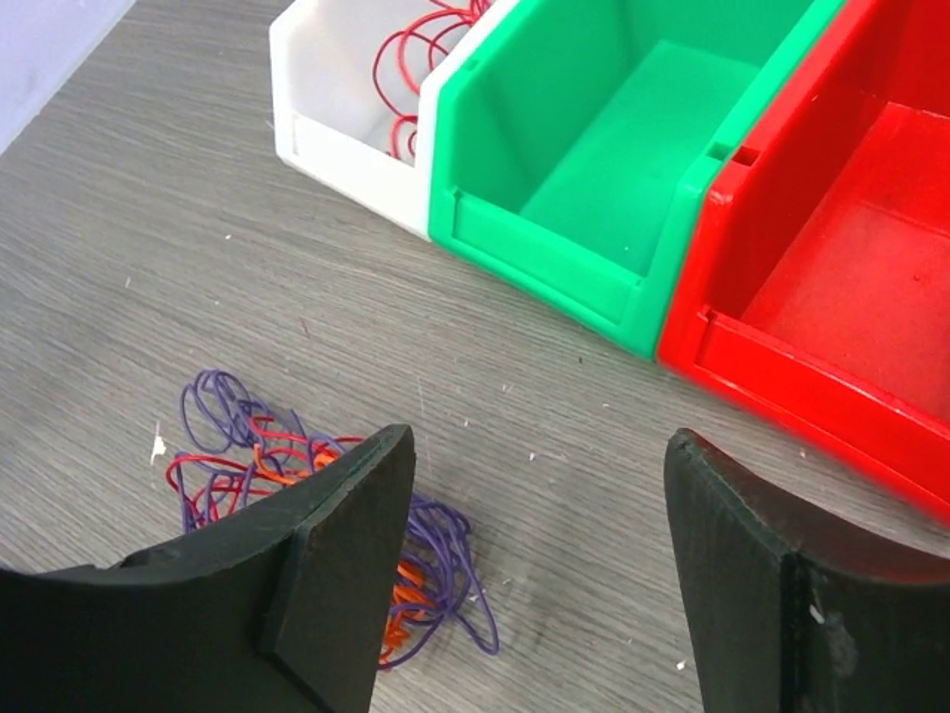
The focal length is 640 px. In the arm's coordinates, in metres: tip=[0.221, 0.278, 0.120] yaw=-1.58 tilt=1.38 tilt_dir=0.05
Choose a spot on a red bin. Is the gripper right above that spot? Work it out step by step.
Red bin: at (928, 300)
Where the gripper would land: (620, 543)
Gap right in the image ~ 0.125 m
Gap up in the image ~ 0.081 m
Image right, in the arm's axes = (cos(yaw), sin(yaw)) = (cos(-1.58), sin(-1.58)) = (-0.009, -1.000)
Image up, in the arm's axes = (-sin(yaw), cos(yaw)) = (1.000, -0.009)
Move = gap right * image right + gap up * image up = 0.125 * (-0.009, -1.000) + 0.081 * (1.000, -0.009) = (0.080, -0.126) m
Goal = tip + move = (0.221, 0.278) + (0.080, -0.126) = (0.301, 0.152) m
Length of the move = sqrt(0.080**2 + (-0.126)**2) = 0.149 m
Lined up (within 0.02 m)? 0.149 >= 0.02, so no
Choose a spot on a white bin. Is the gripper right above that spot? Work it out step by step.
White bin: at (343, 155)
Where the gripper would land: (620, 543)
Gap right in the image ~ -0.117 m
Gap up in the image ~ 0.184 m
Image right, in the arm's axes = (cos(yaw), sin(yaw)) = (cos(-1.58), sin(-1.58)) = (-0.009, -1.000)
Image up, in the arm's axes = (-sin(yaw), cos(yaw)) = (1.000, -0.009)
Move = gap right * image right + gap up * image up = -0.117 * (-0.009, -1.000) + 0.184 * (1.000, -0.009) = (0.185, 0.115) m
Goal = tip + move = (0.221, 0.278) + (0.185, 0.115) = (0.406, 0.393) m
Length of the move = sqrt(0.185**2 + 0.115**2) = 0.218 m
Lined up (within 0.02 m)? 0.218 >= 0.02, so no
